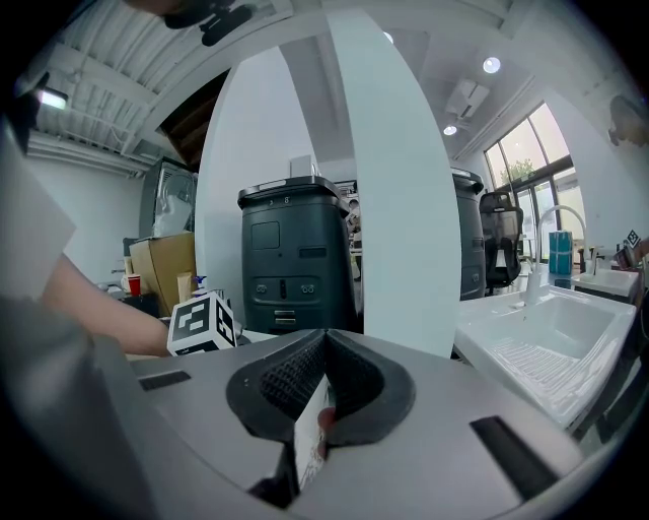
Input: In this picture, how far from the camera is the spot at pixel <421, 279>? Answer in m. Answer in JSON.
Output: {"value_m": 0.277}
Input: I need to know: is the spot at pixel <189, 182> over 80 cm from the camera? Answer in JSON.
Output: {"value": true}
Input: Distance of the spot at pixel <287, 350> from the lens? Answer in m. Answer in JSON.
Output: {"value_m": 0.077}
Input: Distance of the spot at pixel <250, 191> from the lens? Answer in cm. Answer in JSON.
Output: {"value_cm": 64.6}
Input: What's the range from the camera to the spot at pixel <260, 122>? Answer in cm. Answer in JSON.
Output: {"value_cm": 109.4}
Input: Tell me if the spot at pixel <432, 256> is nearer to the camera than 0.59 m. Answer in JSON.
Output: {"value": true}
